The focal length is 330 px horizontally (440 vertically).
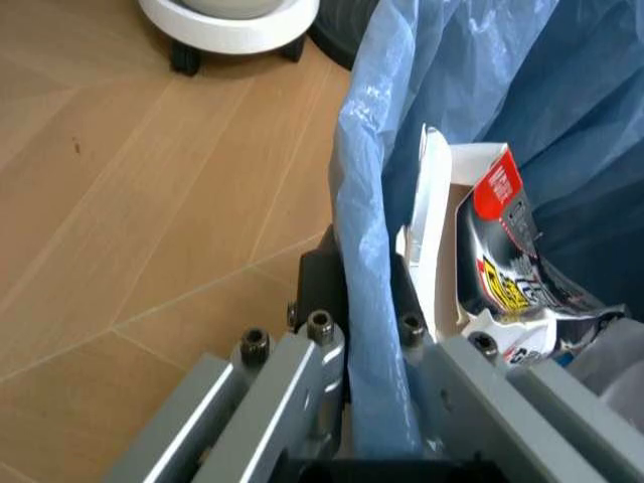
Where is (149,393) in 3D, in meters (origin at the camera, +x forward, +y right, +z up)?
(0.414, -0.217, -0.144)

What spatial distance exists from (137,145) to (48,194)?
0.143 meters

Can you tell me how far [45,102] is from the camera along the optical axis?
59.3 centimetres

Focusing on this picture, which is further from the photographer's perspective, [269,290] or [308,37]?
[308,37]

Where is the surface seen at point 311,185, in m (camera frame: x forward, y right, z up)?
(0.595, -0.015, 0.079)

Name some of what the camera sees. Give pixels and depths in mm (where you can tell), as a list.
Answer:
- black-white wrapper (502, 273)
- blue bag (366, 253): 98 mm

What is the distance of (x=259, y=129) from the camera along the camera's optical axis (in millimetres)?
638

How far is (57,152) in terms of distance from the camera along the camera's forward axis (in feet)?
1.802

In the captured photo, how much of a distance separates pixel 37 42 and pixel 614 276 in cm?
92.9

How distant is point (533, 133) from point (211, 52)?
694 millimetres

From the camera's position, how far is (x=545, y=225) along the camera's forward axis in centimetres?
20.3

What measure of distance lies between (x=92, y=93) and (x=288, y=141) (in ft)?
1.246

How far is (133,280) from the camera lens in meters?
0.474

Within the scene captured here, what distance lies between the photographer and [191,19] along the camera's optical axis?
591mm

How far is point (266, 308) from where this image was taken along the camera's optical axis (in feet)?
1.589

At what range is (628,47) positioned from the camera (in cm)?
15.3

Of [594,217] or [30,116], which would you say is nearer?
[594,217]

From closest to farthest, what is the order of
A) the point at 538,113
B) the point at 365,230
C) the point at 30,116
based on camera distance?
the point at 365,230, the point at 538,113, the point at 30,116
